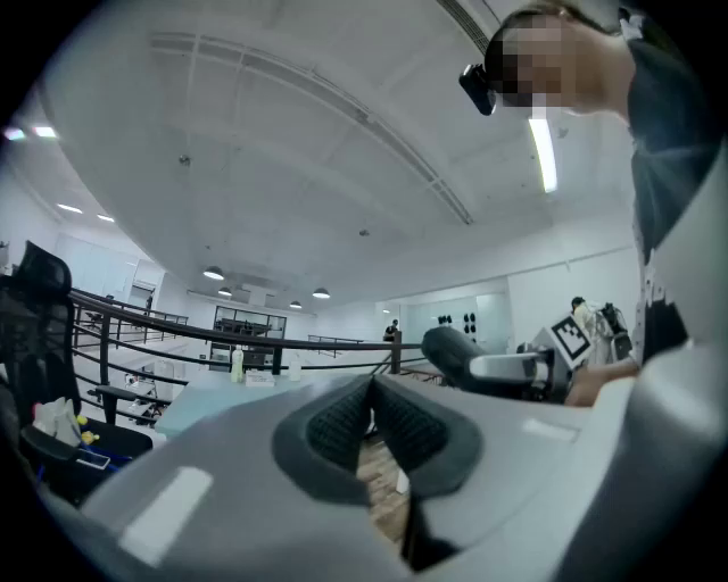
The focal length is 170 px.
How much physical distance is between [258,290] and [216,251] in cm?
220.9

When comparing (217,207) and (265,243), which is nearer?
(217,207)

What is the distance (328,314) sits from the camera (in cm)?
722.0

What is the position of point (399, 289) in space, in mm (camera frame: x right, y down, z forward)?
(825, -38, 4551)

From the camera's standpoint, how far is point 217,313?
6142mm

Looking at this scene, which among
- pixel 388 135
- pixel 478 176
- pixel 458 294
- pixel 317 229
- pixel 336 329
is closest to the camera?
pixel 388 135

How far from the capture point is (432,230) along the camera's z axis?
4036 mm

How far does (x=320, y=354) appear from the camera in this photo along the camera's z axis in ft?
22.922

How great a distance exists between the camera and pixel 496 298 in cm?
445.5

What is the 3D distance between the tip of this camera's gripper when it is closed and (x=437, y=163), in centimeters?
292.7

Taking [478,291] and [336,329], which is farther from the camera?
[336,329]

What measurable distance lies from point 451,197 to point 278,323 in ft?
25.298

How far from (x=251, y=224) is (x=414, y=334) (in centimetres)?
621.7

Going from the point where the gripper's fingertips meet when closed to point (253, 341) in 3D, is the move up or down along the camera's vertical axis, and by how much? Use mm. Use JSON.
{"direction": "down", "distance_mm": 344}

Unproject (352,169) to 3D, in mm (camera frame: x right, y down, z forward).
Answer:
(-285, -2031, 2529)

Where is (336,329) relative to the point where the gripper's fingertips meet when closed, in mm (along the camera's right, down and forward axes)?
(-1321, 1485, 6593)

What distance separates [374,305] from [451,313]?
2563 millimetres

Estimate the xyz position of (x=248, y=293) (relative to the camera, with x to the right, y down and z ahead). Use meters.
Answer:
(-5.214, 0.136, 6.560)

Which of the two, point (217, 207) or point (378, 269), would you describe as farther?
point (378, 269)

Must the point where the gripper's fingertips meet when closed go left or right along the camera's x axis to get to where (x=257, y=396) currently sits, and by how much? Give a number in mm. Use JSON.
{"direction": "left", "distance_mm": 577}

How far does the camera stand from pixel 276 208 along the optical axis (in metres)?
3.315

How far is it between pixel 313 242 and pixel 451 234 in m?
3.560

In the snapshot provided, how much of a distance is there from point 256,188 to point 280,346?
320.3 cm

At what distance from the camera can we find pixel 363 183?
2807 mm

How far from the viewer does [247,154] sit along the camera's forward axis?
2.005m

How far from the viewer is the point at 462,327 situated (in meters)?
5.033

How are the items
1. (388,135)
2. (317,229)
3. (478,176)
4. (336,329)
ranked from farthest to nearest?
1. (336,329)
2. (317,229)
3. (478,176)
4. (388,135)
